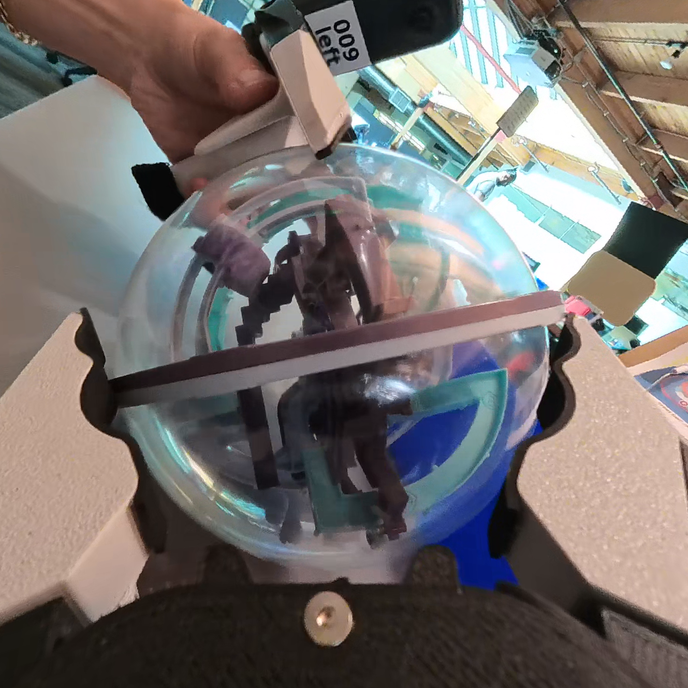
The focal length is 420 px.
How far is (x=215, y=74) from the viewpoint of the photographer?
18.9 cm

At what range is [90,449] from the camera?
74 mm

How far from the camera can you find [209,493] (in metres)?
0.11

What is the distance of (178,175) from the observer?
20.8 centimetres

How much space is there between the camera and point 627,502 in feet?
0.23

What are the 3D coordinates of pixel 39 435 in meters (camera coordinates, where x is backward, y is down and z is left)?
(-0.076, 0.017, 0.057)

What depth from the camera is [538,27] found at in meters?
4.91

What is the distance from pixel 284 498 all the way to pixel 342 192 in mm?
86

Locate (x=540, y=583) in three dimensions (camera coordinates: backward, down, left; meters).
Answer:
(-0.068, 0.037, -0.030)

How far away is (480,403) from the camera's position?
11.1 cm

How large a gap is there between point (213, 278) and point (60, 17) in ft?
0.69

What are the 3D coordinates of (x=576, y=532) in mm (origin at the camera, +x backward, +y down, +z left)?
(-66, 28, -34)

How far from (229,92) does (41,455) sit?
0.17 m

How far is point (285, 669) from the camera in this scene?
0.05 m

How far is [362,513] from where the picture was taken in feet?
0.36

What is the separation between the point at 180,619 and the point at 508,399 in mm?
92
